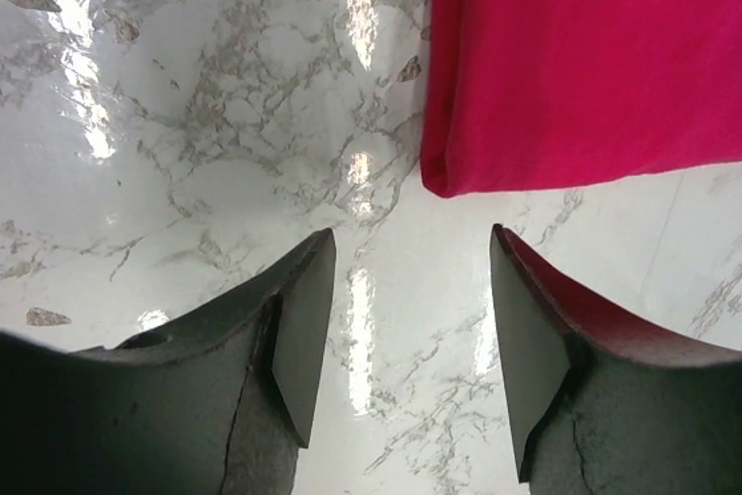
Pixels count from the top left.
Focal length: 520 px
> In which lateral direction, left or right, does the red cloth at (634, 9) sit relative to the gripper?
right
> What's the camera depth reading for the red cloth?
around 15.5 cm
